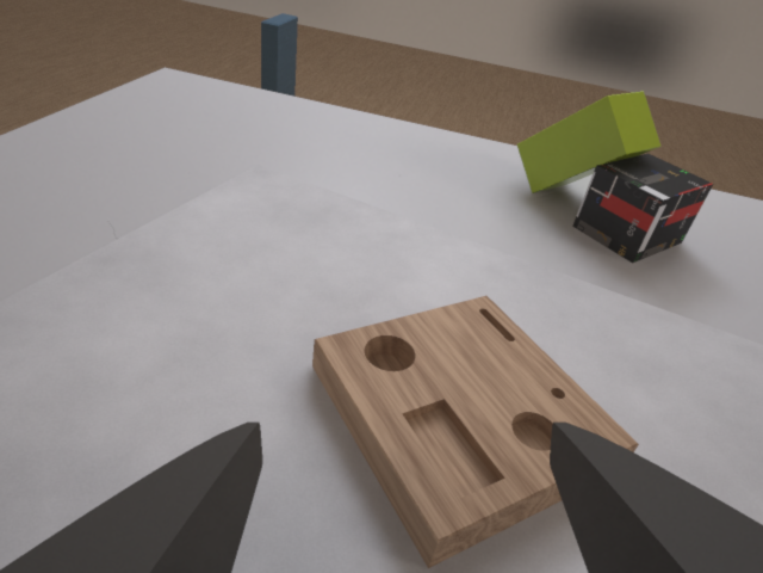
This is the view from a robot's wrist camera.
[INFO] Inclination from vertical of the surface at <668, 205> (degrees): 1
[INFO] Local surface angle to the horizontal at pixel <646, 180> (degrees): 0
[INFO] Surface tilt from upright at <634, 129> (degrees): 44
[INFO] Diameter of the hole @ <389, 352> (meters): 0.02
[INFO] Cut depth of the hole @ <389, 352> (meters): 0.01
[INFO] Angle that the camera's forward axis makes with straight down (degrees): 54
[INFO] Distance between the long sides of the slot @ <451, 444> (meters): 0.02
